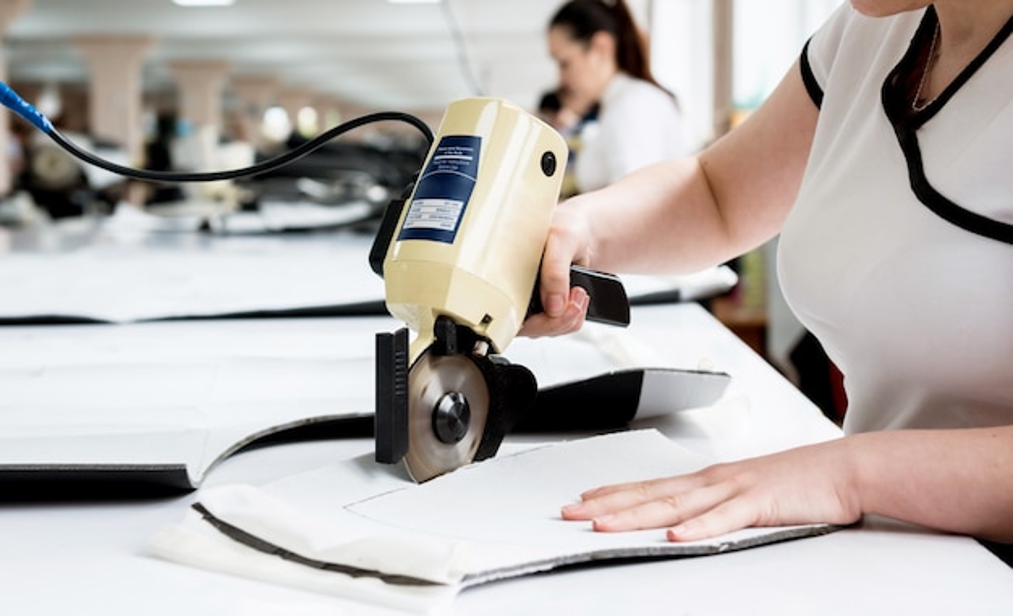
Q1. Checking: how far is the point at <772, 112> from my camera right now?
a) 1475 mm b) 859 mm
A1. a

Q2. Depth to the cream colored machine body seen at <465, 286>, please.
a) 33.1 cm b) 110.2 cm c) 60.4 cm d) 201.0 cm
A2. b

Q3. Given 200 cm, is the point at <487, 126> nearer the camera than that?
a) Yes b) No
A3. a

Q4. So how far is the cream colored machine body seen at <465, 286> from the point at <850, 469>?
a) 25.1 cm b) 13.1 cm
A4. a

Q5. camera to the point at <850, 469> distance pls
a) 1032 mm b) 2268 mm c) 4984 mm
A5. a

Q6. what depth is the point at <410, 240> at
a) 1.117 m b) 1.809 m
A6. a

